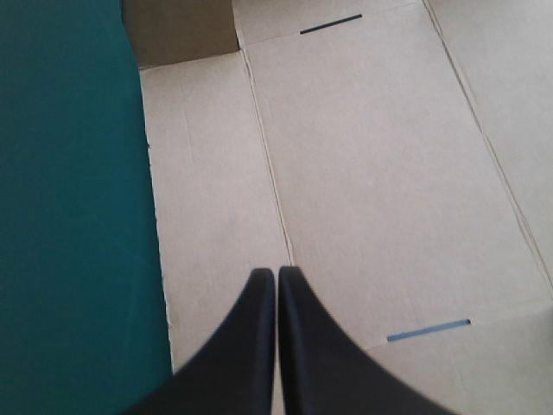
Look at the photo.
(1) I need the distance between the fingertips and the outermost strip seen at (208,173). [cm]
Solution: From the fingertips, the distance to the outermost strip seen at (208,173) comes to 24.6 centimeters.
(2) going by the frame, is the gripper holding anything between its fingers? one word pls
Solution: No
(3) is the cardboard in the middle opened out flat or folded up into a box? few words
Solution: opened out flat
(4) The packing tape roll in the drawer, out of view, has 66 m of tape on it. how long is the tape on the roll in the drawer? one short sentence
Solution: The tape on the roll is 66 m long.
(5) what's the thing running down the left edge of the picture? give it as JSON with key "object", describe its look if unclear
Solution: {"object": "dark teal surface"}
